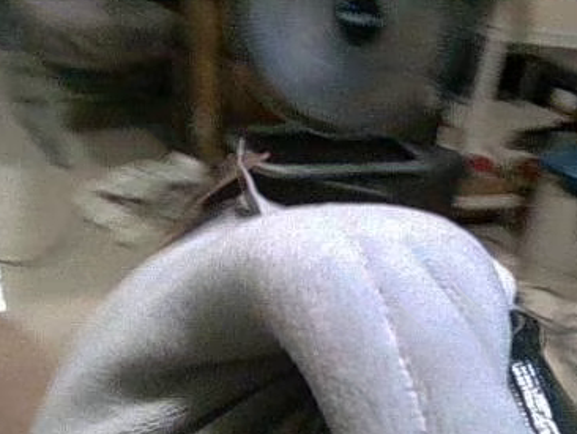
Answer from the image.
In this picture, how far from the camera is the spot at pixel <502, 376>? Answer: 6.2 centimeters.
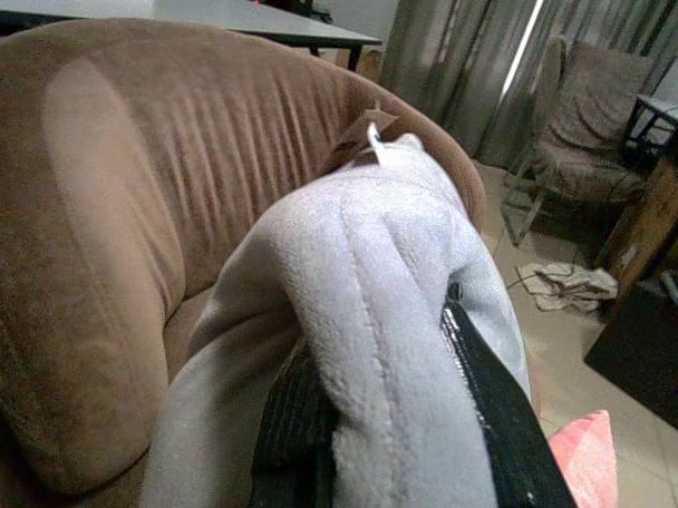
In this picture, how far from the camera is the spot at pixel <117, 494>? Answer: 44.8 centimeters.
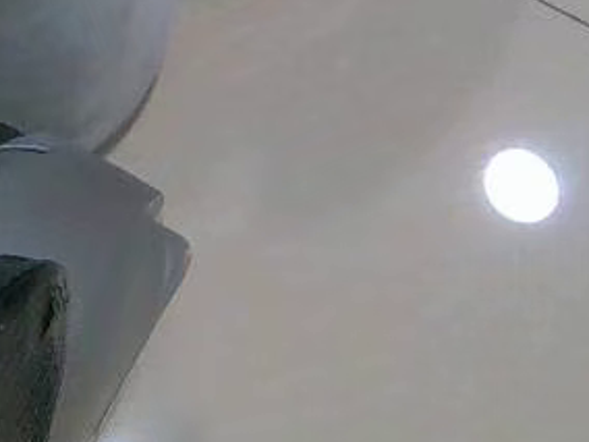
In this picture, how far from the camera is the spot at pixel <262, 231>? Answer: 56.7 centimeters.
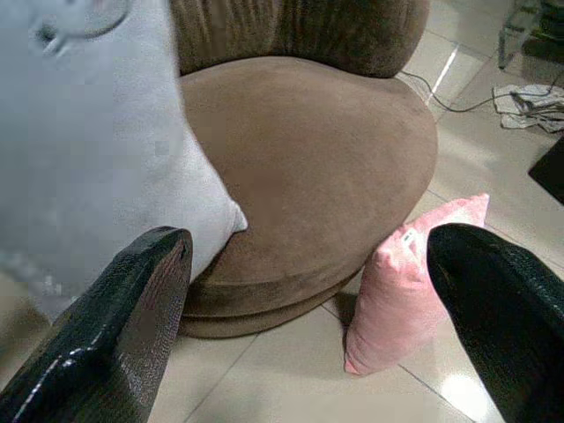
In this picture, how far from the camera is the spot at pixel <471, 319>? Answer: 8.4 centimeters.
